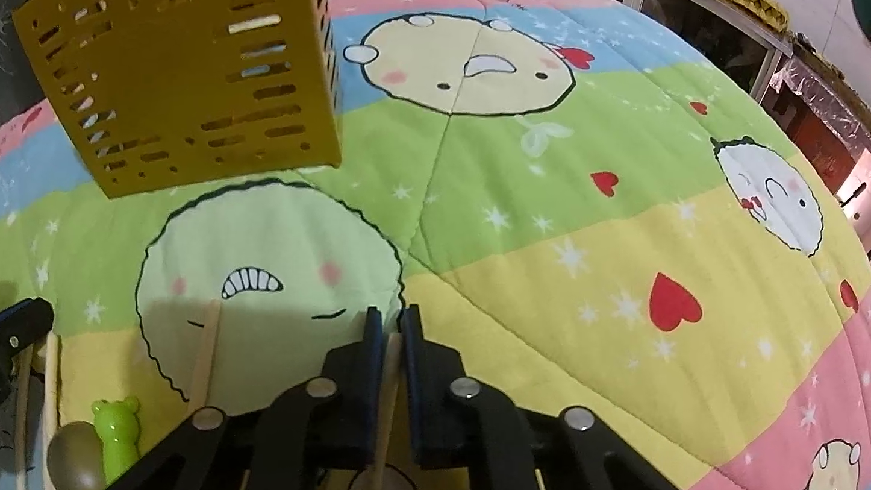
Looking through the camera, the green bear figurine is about 0.09 metres away.
